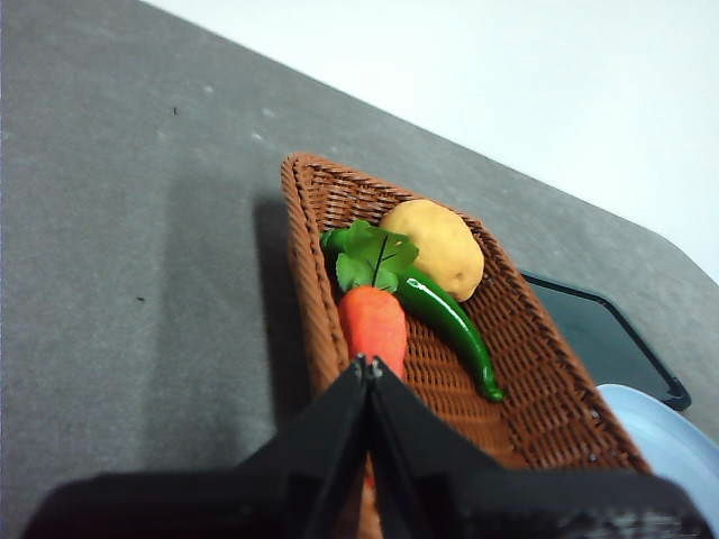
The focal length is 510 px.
The gap between the jaw tips and the wicker basket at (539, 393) is about twenty-four centimetres.
The Euclidean distance from the gripper fingertips to the carrot is fifteen centimetres.
The remaining forward travel before the fingers are even with the potato is twenty-four centimetres.
The horizontal offset in the image from the tool tip to the potato is five centimetres to the right.
The lateral shift required before the jaws line up with the green pepper is six centimetres to the right.
